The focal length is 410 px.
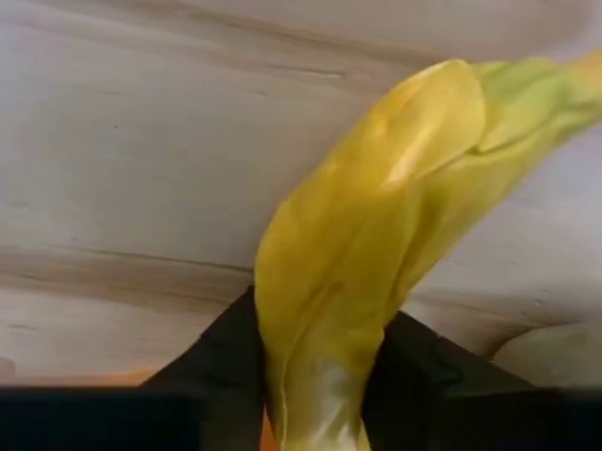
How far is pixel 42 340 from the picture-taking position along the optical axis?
0.11 m

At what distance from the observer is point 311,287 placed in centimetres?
6.6

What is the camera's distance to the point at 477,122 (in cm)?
6.0

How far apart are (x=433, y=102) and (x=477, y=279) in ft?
0.21

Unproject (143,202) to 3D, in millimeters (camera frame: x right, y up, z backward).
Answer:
(-35, 5, -87)

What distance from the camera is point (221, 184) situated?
8.7cm

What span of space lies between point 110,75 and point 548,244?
107 millimetres

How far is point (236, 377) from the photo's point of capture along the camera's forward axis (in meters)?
0.06

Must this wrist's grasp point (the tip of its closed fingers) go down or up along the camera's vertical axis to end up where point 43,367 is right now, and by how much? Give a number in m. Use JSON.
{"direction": "down", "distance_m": 0.022}

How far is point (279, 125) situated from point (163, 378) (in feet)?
0.17

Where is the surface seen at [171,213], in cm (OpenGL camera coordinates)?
(-2.9, 0.3, -8.9)

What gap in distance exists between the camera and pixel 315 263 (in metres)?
0.07

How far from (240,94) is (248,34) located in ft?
0.04

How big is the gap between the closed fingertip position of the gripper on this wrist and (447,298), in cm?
3.7

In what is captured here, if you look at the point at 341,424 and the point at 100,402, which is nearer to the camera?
the point at 100,402

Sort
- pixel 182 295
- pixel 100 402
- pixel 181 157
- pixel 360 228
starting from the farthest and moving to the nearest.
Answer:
1. pixel 182 295
2. pixel 181 157
3. pixel 360 228
4. pixel 100 402

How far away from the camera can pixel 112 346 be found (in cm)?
11.1

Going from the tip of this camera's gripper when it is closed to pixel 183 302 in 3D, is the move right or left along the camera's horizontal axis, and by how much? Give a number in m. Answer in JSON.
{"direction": "left", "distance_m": 0.033}

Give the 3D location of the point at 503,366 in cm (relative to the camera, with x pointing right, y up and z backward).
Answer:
(5.5, -3.8, -11.4)

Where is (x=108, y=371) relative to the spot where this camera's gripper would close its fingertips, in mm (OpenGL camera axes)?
(-60, -24, -7)

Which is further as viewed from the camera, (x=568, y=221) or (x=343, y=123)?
(x=568, y=221)

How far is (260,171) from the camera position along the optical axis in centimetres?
8.6

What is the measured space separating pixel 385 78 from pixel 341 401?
0.203 ft

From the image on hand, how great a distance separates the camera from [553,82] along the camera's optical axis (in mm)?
64

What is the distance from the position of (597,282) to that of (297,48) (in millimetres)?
103

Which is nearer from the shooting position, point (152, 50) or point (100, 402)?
point (100, 402)

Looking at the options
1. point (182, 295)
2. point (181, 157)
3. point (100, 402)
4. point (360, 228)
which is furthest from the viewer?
point (182, 295)
